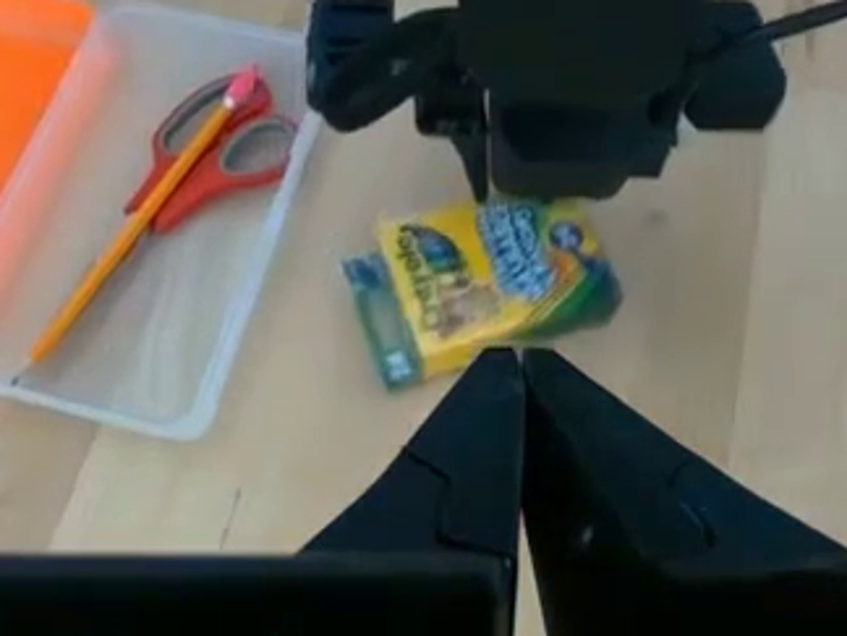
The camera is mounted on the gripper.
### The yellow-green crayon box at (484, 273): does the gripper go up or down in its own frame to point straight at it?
Down

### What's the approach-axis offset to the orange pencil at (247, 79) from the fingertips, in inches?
14.5 in

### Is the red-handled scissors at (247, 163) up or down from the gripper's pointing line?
Down

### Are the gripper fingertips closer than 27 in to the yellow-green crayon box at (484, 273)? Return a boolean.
True

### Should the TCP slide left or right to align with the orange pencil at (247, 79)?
Left

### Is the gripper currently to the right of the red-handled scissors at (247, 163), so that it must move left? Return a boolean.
True

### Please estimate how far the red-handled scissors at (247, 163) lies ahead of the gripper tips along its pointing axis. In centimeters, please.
33.8 cm

